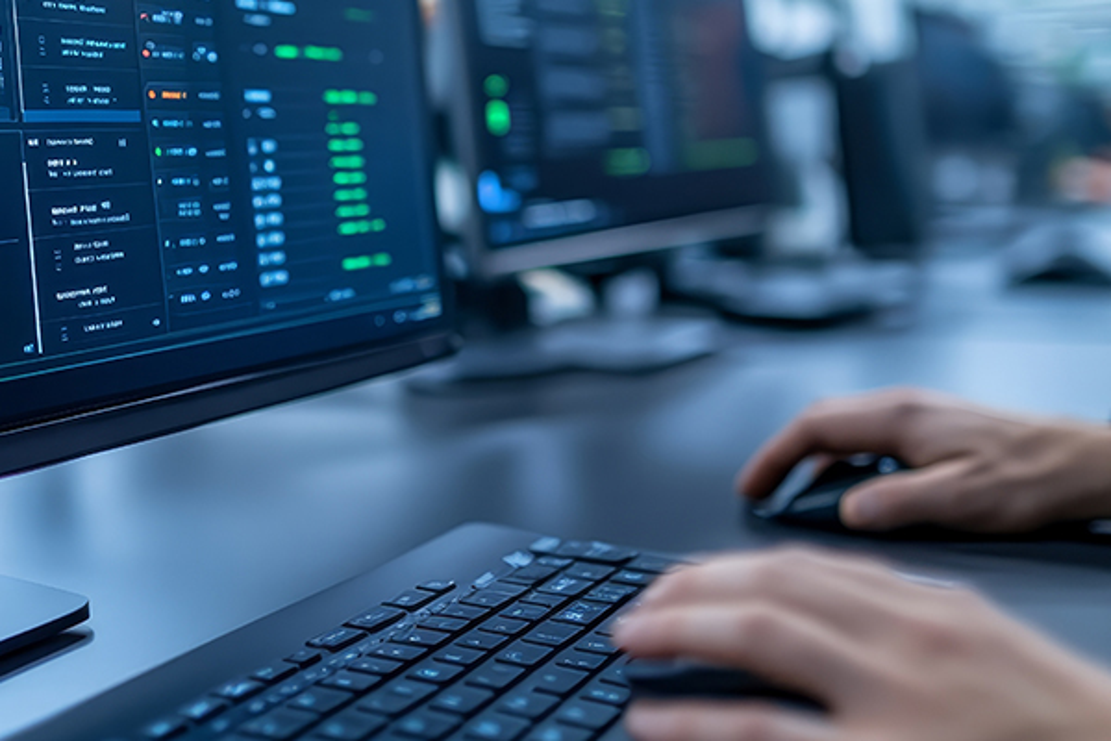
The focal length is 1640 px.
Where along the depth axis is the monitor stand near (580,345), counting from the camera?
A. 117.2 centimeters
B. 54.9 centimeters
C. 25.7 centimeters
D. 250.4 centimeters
A. 117.2 centimeters
